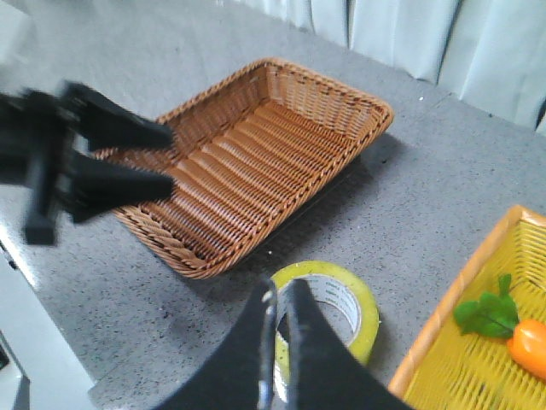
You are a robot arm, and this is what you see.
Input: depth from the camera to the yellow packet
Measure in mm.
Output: Not in the image.
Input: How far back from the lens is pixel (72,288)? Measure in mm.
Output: 461mm.
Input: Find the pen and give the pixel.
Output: Not in view.
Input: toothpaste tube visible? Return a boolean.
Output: False
